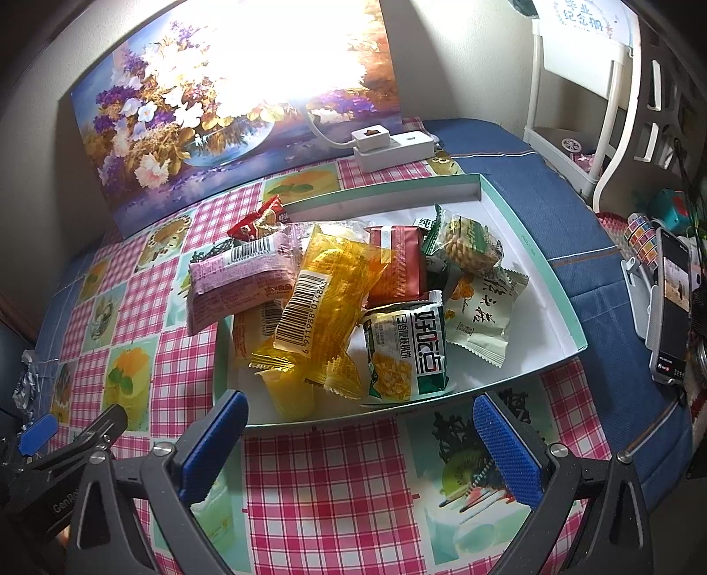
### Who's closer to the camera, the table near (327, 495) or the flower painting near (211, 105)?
That's the table.

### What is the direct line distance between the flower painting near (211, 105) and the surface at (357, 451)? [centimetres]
Roughly 49.5 cm in a straight line.

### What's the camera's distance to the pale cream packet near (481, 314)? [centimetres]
Its depth is about 19.4 cm.

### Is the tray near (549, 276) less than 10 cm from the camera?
no

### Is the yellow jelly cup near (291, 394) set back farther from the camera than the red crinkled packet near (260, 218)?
no

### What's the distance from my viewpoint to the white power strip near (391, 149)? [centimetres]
About 32.8 cm from the camera.

